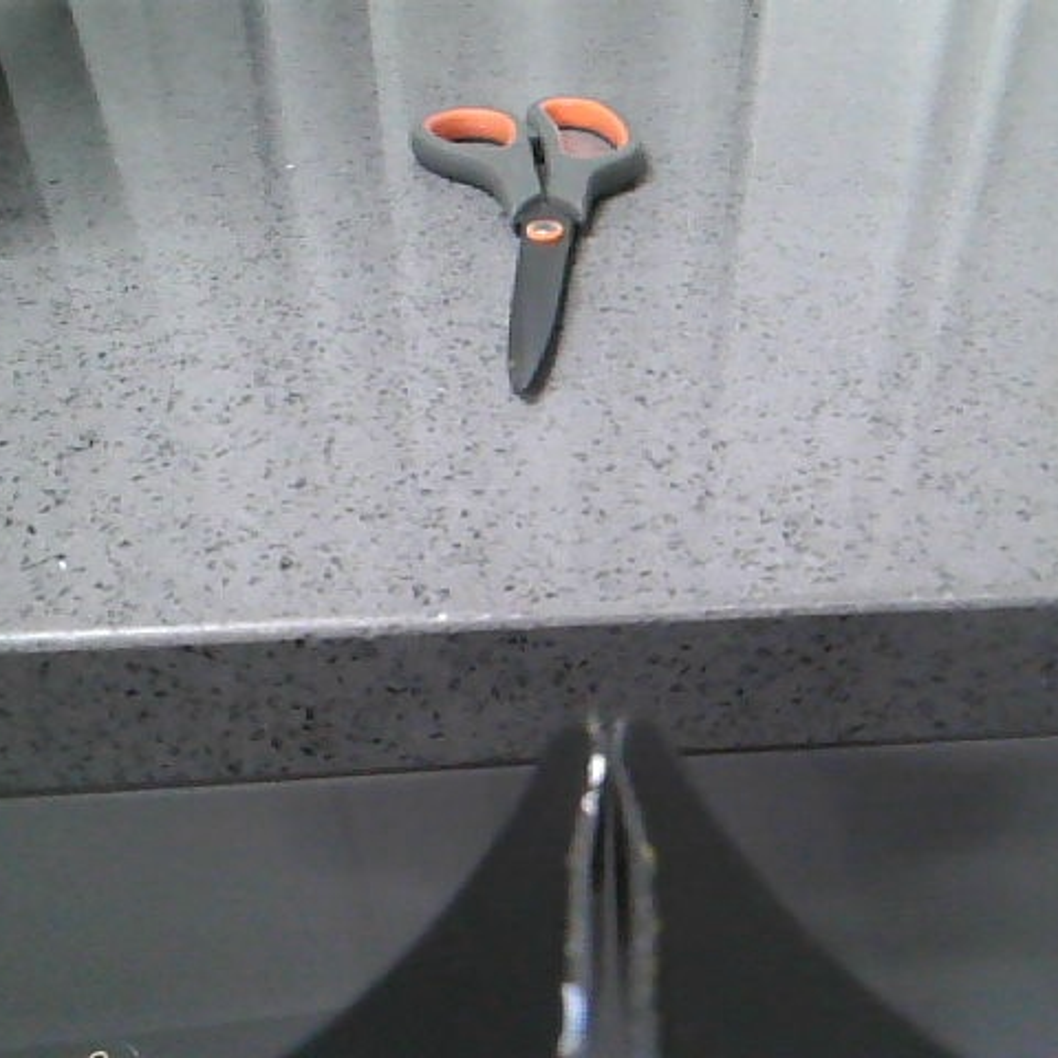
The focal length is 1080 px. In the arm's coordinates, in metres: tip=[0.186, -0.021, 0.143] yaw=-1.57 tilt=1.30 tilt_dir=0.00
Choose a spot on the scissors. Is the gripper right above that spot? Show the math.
Scissors: at (527, 186)
Going straight down, the gripper lands at: (619, 1010)
Error right in the image ≈ -0.020 m
Error up in the image ≈ 0.263 m
Image right, in the arm's axes = (cos(yaw), sin(yaw)) = (cos(-1.57), sin(-1.57)) = (0.001, -1.000)
Image up, in the arm's axes = (-sin(yaw), cos(yaw)) = (1.000, 0.001)
Move = error right · image right + error up · image up = -0.020 · (0.001, -1.000) + 0.263 · (1.000, 0.001) = (0.263, 0.020) m
Target = tip + move = (0.186, -0.021) + (0.263, 0.020) = (0.449, -0.001) m
Distance to move = √(0.263² + 0.020²) = 0.264 m
Lined up (within 0.02 m)? 0.264 ≥ 0.02, so no
